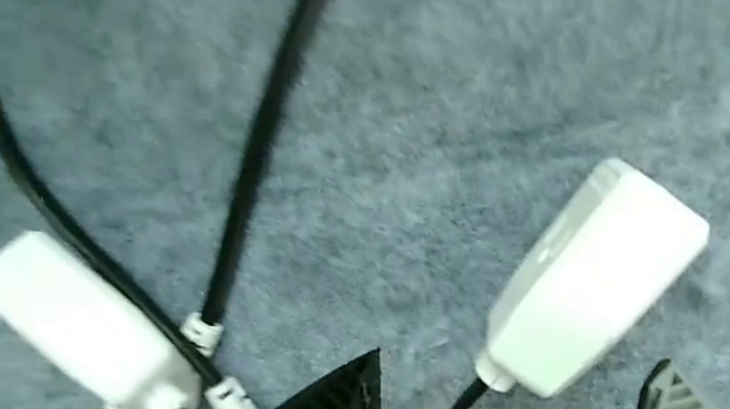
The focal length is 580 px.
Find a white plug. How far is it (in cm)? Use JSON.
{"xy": [594, 284], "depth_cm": 10.8}
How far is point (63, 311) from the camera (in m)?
0.13
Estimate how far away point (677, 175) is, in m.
0.13
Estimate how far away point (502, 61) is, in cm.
12.7
